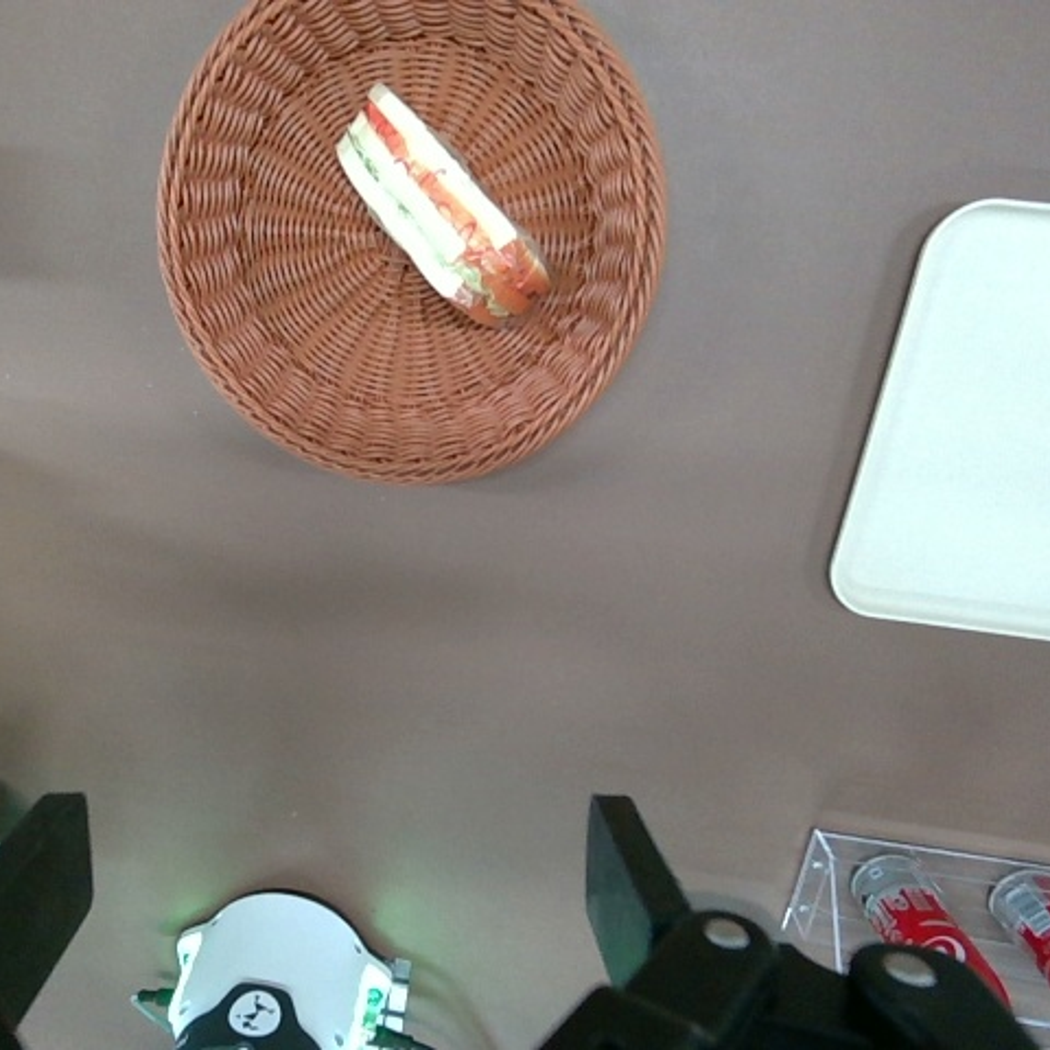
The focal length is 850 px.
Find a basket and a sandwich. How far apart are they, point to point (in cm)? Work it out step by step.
Basket: pixel (272, 329), depth ≈ 55.5 cm
Sandwich: pixel (442, 208), depth ≈ 42.5 cm
Difference in the image plane ≈ 11.0 cm
Depth difference = 55.5 - 42.5 = 13.0 cm
Distance = √(difference in the image plane² + depth difference²) = √(11.0² + 13.0²) = 17.0 cm
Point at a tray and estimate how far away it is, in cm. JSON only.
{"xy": [994, 438], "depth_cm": 53.4}
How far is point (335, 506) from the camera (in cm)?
59.8
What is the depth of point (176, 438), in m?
0.595
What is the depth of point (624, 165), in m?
0.467
